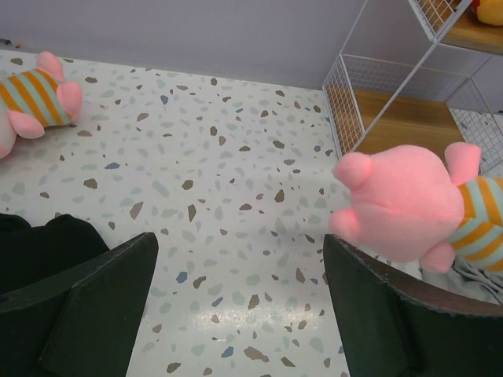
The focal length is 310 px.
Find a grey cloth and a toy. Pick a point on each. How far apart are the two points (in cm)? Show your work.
Grey cloth: pixel (467, 280), depth ≈ 46.2 cm
Toy: pixel (416, 208), depth ≈ 26.8 cm
Gap in the image plane ≈ 21.8 cm
Depth gap = 46.2 − 26.8 = 19.4 cm
Total distance = √(gap in the image plane² + depth gap²) = √(21.8² + 19.4²) = 29.2 cm
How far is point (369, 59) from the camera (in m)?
0.58
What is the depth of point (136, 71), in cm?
53.9
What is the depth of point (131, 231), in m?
0.40
